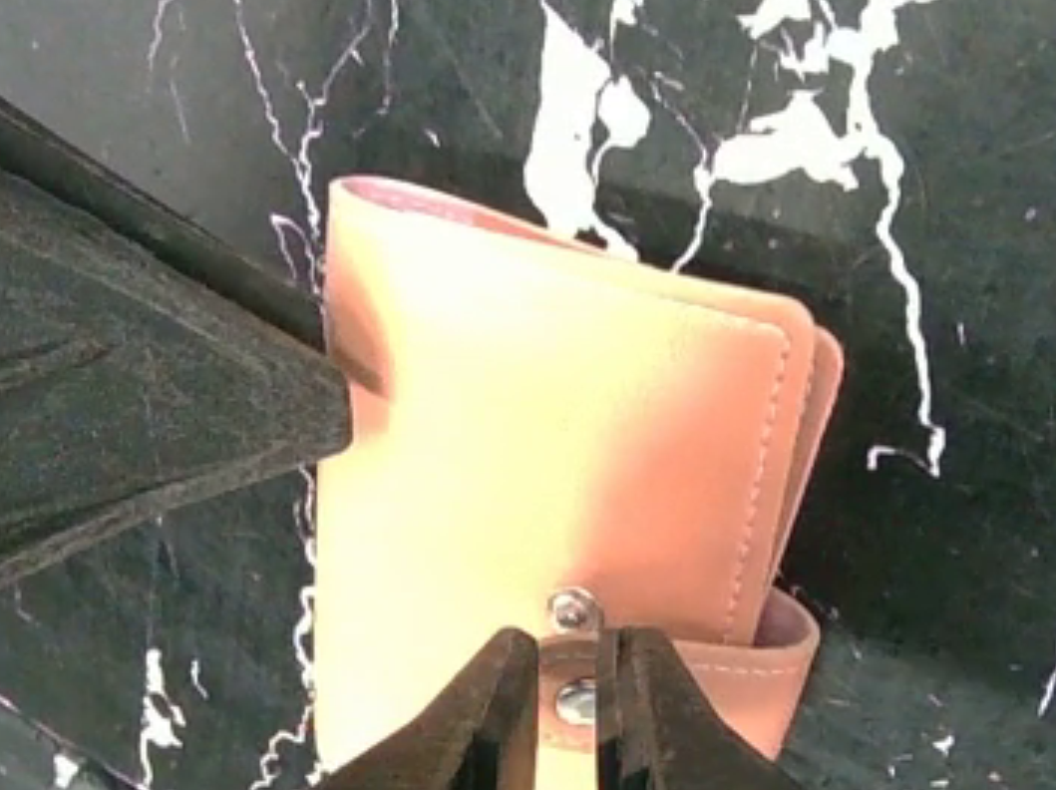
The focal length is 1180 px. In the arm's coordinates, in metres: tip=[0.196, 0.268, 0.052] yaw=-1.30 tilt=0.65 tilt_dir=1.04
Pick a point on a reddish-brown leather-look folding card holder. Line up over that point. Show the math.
Reddish-brown leather-look folding card holder: pixel (590, 426)
Spot straight below the gripper: (628, 587)
Gap right in the picture ≈ -0.006 m
Gap up in the picture ≈ 0.022 m
Picture right, in the arm's axes = (cos(yaw), sin(yaw)) = (cos(-1.30), sin(-1.30)) = (0.267, -0.964)
Picture up, in the arm's axes = (-sin(yaw), cos(yaw)) = (0.964, 0.267)
Move = gap right * picture right + gap up * picture up = -0.006 * (0.267, -0.964) + 0.022 * (0.964, 0.267) = (0.020, 0.012) m
Goal = tip + move = (0.196, 0.268) + (0.020, 0.012) = (0.216, 0.280) m
Length of the move = sqrt(0.020^2 + 0.012^2) = 0.023 m
Already lined up (within 0.02 m)? 0.023 >= 0.02, so no
